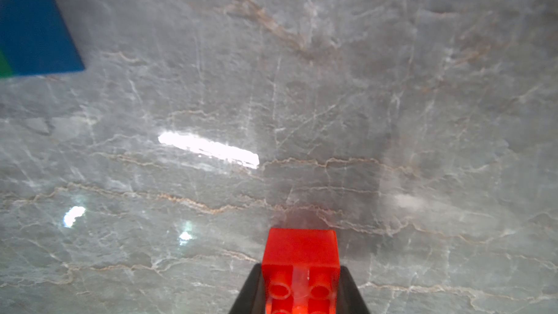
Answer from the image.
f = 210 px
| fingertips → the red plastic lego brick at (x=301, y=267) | 1.5 centimeters |
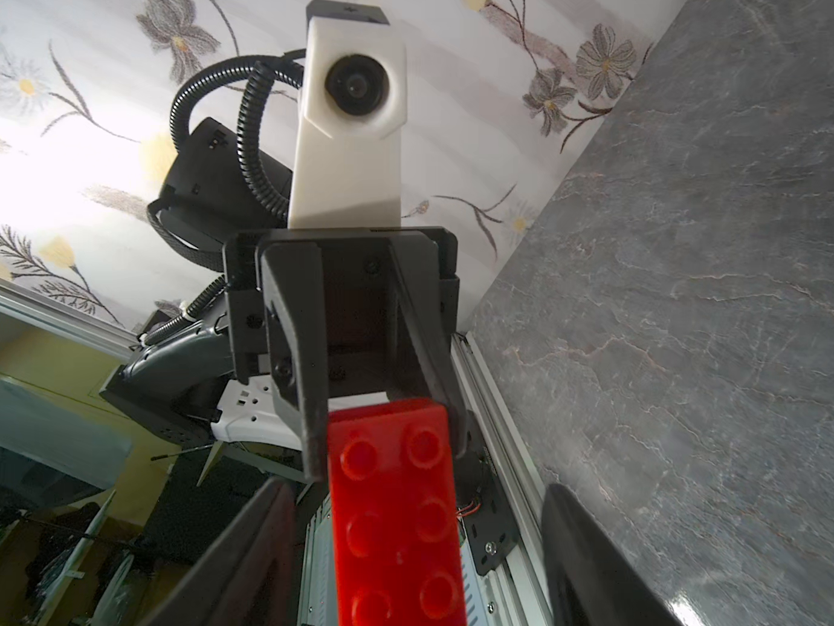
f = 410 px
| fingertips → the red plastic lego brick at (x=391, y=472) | 0.9 centimeters |
